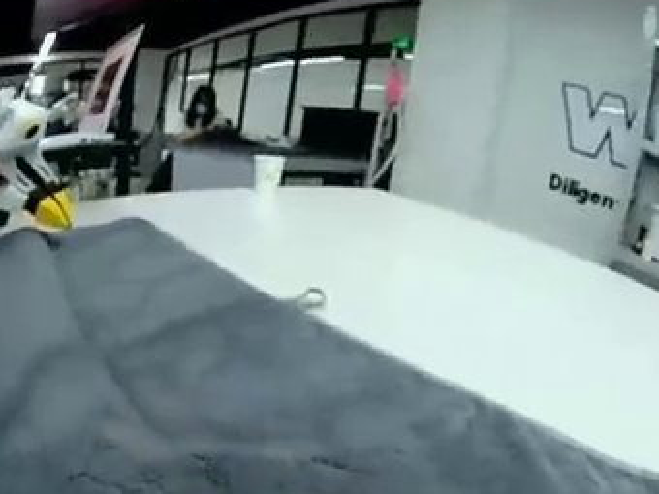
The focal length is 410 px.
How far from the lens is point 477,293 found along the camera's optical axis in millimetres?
475

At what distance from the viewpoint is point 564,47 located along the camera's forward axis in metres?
2.238

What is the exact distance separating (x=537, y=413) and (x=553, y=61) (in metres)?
2.869

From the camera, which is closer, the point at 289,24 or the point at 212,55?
the point at 289,24

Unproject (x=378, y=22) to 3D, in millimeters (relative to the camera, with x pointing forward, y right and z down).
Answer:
(3873, 497, -2419)

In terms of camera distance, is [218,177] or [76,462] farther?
[218,177]

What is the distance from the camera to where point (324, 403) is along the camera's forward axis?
0.225 metres

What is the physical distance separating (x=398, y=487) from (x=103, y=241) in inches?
18.33

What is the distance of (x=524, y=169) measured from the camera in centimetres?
257.4

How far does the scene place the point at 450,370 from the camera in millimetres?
285

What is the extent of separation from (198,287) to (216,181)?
8.228 ft

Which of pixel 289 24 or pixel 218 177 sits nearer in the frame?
pixel 218 177

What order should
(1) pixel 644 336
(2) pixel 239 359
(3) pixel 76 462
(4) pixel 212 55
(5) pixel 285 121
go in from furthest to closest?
(4) pixel 212 55 > (5) pixel 285 121 > (1) pixel 644 336 > (2) pixel 239 359 > (3) pixel 76 462

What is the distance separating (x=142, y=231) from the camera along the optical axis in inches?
20.53

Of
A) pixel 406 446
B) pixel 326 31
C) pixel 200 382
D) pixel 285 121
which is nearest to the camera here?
pixel 406 446

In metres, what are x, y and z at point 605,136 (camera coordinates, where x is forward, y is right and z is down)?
(2.150, 1.736, -0.807)

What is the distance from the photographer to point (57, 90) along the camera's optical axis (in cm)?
498.9

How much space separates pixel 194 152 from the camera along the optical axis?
2.887 m

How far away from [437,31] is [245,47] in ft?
11.674

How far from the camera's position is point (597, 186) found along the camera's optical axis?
222.5 centimetres

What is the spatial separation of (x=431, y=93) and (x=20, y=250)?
2.866 m

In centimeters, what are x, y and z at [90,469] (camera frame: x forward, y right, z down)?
(14.4, -11.2, 9.6)

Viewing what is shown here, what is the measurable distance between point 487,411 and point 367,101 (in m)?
4.200
